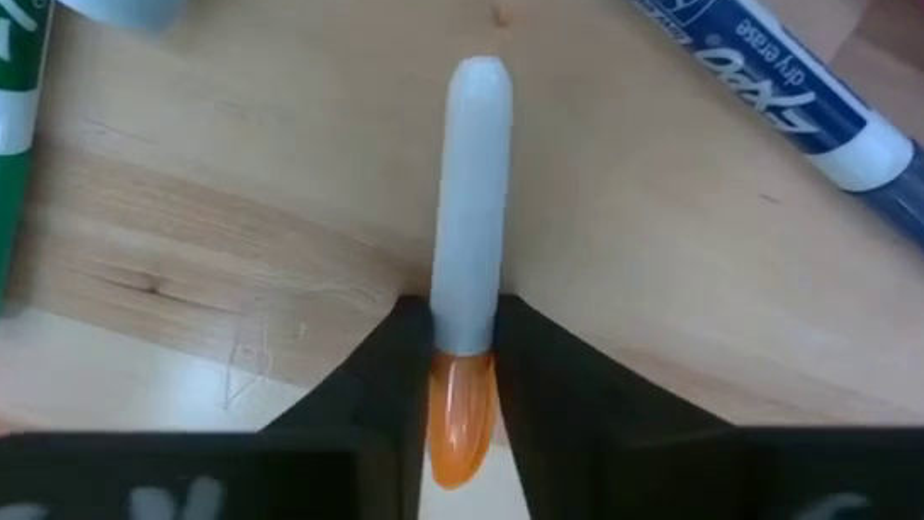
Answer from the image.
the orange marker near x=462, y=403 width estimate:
1 centimetre
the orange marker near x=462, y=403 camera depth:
10 centimetres
